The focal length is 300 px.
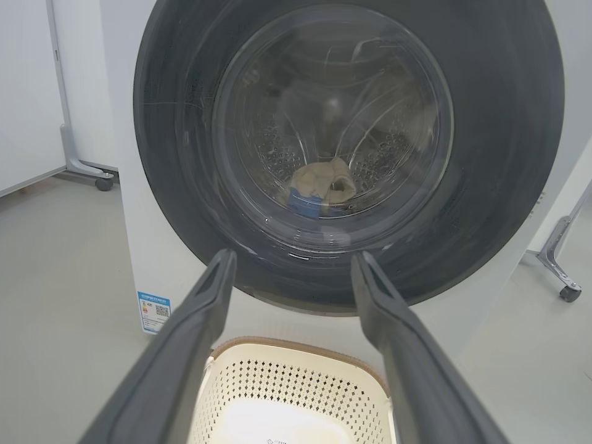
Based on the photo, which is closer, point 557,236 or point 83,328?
point 83,328

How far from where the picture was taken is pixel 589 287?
3.458 feet

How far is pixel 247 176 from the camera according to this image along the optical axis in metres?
0.433

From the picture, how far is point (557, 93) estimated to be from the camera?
256mm

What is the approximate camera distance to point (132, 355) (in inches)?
23.19

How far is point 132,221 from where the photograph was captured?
1.560 feet

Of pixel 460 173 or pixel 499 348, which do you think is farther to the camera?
pixel 499 348

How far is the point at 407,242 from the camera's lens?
405 mm

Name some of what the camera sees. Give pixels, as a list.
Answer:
- door glass [330, 123]

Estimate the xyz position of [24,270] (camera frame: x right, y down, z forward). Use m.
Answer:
(-0.701, 0.126, 0.741)

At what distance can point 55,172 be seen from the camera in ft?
3.397

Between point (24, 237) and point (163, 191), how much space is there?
2.537 ft

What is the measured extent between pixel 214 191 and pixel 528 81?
373 mm

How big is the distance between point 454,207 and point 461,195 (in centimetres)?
1.7

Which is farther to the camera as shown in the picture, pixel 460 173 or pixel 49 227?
pixel 49 227

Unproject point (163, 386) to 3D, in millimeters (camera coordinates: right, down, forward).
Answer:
(-27, 34, 61)

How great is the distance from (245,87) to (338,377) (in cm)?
47.1

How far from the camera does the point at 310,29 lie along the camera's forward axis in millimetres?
338
